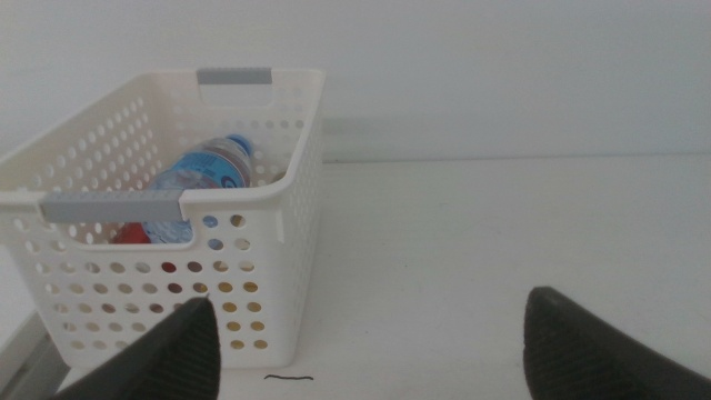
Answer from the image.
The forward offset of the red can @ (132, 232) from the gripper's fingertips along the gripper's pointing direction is 24.1 cm.
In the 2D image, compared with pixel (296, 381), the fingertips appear higher.
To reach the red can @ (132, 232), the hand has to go left.
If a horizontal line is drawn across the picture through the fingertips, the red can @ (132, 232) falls above it.
